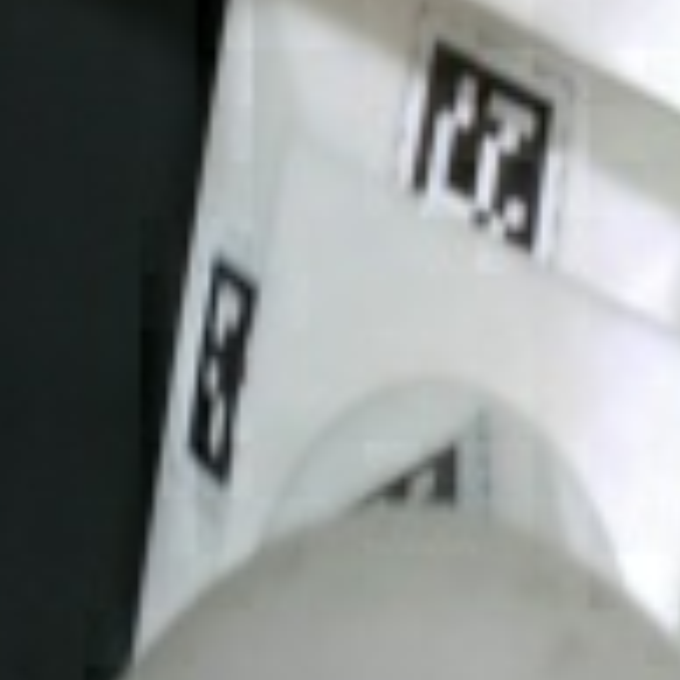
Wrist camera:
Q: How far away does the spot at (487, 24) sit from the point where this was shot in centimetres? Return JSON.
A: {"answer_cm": 18.3}
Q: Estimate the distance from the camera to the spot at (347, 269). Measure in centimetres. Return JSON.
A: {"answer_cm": 13.4}
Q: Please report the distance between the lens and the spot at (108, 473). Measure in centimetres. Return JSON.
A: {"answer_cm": 20.1}
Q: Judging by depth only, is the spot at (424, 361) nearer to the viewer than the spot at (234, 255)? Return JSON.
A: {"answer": true}
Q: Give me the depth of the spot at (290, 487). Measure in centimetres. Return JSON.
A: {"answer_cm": 13.5}
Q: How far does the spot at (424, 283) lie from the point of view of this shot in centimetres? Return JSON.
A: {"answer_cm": 13.4}
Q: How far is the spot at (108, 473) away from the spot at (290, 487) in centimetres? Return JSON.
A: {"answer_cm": 7.5}
